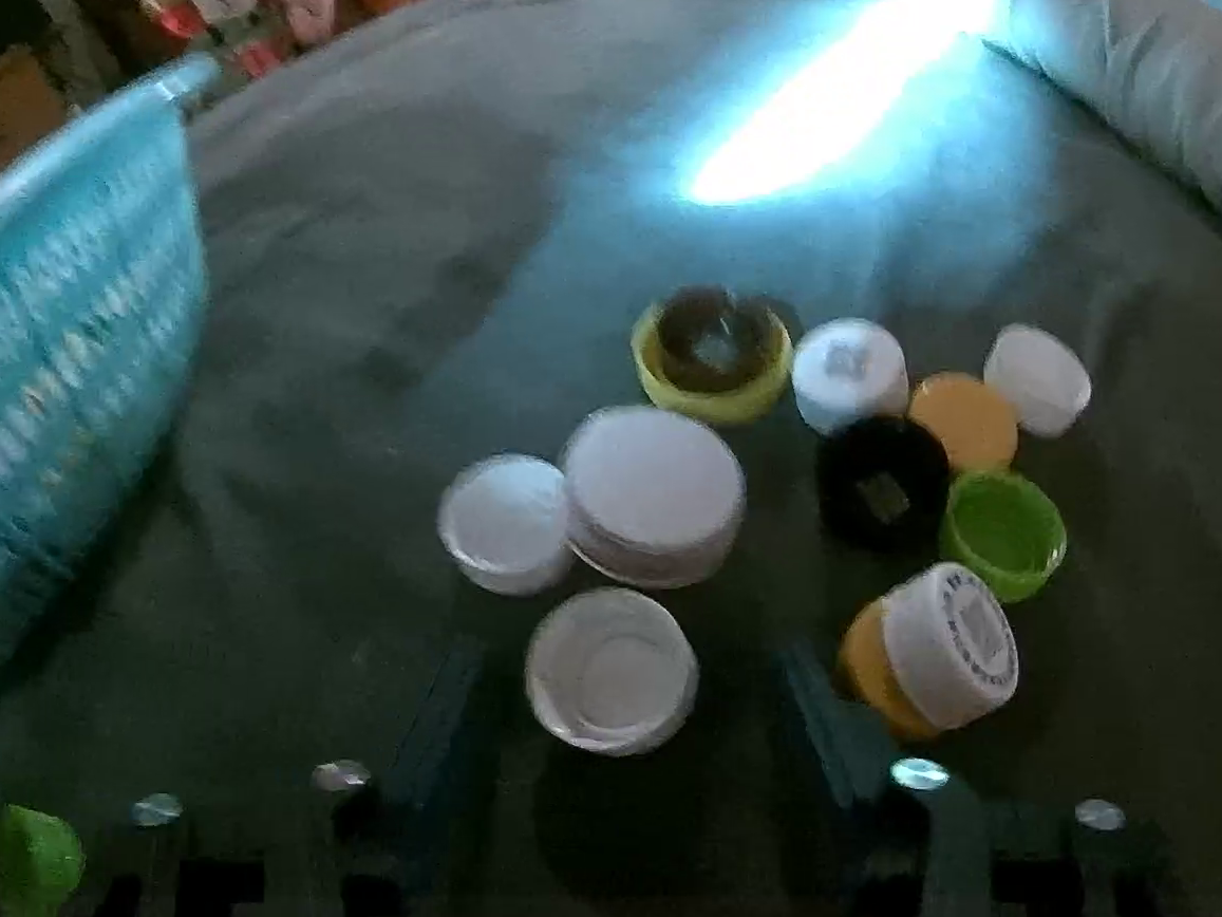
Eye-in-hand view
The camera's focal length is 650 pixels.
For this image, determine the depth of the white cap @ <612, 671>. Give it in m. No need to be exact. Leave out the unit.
0.12
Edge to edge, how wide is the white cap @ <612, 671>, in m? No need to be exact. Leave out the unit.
0.03
